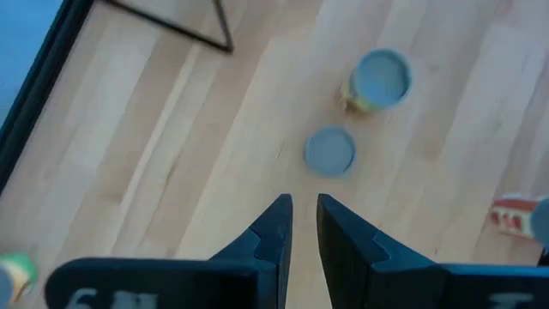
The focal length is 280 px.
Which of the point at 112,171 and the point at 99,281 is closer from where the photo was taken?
the point at 99,281

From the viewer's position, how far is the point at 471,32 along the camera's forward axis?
1.305ft

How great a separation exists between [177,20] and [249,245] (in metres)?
0.401

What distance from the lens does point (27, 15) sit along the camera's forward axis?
359mm

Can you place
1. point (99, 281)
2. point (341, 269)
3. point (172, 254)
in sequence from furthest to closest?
point (172, 254) > point (341, 269) > point (99, 281)

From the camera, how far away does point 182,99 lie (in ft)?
1.234

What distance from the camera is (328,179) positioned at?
379 millimetres

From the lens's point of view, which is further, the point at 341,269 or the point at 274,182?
the point at 274,182

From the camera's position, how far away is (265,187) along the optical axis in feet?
1.233

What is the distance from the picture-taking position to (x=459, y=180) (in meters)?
0.387

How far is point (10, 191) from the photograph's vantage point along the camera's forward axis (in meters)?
0.360

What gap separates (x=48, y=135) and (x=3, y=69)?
0.312 ft

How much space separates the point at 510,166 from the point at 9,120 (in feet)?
2.211

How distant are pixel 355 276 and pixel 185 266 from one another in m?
0.045

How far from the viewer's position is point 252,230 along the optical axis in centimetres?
7.2

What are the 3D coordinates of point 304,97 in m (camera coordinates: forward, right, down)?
(0.384, 0.037, -0.083)

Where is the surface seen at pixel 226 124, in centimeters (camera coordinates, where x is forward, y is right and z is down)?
(37.7, -6.9, -4.4)

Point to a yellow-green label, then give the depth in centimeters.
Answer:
(360, 104), 33.1 centimeters
